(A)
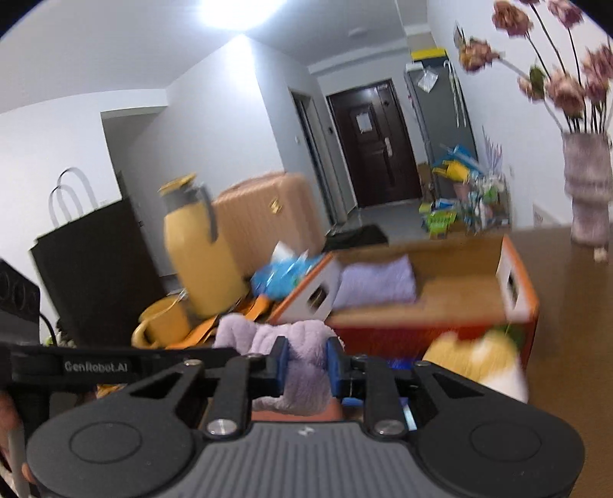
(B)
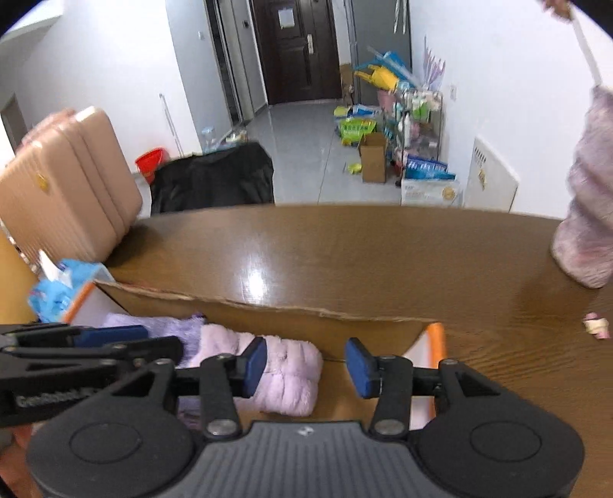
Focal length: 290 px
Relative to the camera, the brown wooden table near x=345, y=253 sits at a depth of 32.0 centimeters.
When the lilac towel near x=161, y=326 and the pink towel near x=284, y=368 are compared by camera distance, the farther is the lilac towel.
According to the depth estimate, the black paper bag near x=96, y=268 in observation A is 46.2 centimeters from the camera.
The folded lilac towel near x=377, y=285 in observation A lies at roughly 46.0 centimeters from the camera.
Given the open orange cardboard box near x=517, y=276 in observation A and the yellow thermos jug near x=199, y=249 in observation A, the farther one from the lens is the yellow thermos jug.
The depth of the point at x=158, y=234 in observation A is 386.5 centimeters.
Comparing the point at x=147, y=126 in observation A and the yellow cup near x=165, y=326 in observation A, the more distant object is the point at x=147, y=126 in observation A.
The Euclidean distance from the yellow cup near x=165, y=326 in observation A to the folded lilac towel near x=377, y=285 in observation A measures 41.5 centimeters.
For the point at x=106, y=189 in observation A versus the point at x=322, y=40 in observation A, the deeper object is the point at x=322, y=40 in observation A.
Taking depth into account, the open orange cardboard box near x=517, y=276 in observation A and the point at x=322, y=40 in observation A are 403.7 centimeters apart.
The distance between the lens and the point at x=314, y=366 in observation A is 13.7 centimeters.
